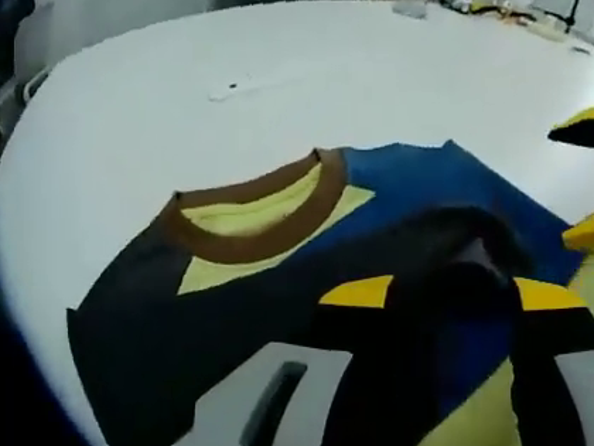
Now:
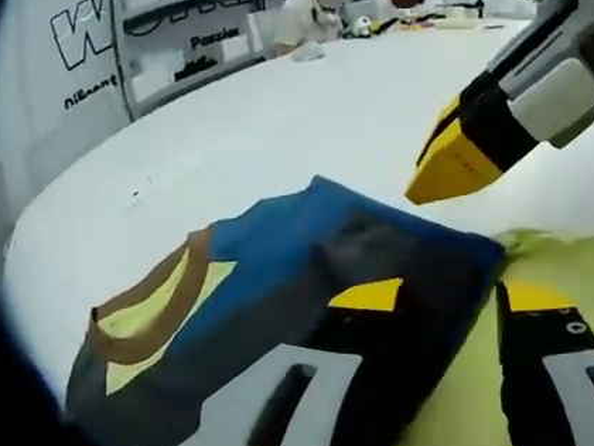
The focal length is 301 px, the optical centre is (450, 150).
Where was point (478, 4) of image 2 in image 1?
[569, 20]
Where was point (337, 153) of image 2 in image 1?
[461, 125]
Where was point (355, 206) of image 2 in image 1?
[492, 181]
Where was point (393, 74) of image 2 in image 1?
[499, 66]
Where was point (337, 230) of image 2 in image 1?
[475, 194]
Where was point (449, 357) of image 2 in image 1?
hidden
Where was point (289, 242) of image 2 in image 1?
[431, 190]
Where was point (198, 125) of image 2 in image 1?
[303, 39]
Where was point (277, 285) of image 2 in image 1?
[423, 224]
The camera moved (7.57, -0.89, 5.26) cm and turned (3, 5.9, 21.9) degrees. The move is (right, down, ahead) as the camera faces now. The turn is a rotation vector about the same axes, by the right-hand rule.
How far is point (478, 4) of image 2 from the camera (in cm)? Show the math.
In image 1: (569, 20)
Lens distortion: too large to triangulate
Estimated depth ≈ 205.0 cm
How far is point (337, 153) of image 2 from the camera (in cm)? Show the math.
In image 1: (461, 125)
Lens distortion: too large to triangulate
Estimated depth ≈ 26.2 cm
